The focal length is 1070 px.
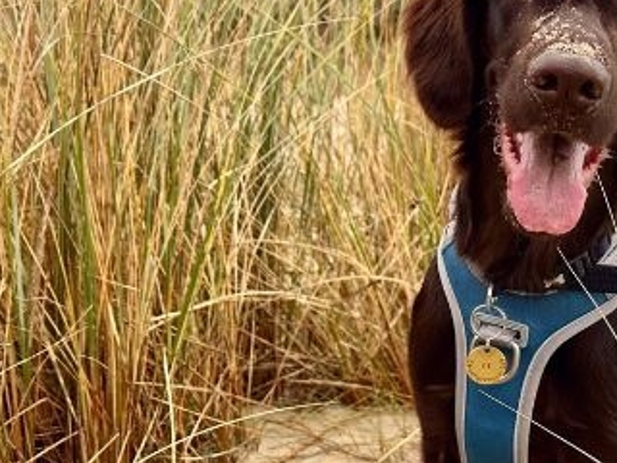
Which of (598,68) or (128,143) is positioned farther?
(128,143)

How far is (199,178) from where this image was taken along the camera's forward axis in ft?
7.82

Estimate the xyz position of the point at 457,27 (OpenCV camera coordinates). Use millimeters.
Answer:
(290, -395, 2062)

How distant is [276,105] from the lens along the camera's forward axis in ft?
9.23

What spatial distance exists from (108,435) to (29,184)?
0.51 m

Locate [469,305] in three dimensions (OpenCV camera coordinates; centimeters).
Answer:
(28, 13, 186)

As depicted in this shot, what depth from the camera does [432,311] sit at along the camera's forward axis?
76.8 inches

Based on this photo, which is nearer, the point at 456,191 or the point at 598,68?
the point at 598,68

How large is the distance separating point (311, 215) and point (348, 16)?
2.10ft

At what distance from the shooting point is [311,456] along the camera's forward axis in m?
2.61

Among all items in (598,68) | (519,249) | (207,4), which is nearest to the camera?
(598,68)

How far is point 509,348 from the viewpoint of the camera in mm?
1753

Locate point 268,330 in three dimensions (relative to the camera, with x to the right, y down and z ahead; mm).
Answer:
(-103, 263, 2857)

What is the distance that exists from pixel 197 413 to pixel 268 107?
0.85 metres

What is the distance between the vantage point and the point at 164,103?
233 centimetres

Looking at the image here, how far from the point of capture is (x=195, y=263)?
2.29 metres

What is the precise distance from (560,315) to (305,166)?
1.25 metres

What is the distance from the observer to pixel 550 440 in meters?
1.77

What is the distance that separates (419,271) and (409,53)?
878mm

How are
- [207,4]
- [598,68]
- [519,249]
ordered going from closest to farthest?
[598,68], [519,249], [207,4]

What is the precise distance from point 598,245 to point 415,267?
101 centimetres

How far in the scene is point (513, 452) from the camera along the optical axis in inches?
69.5

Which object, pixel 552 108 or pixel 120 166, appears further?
pixel 120 166
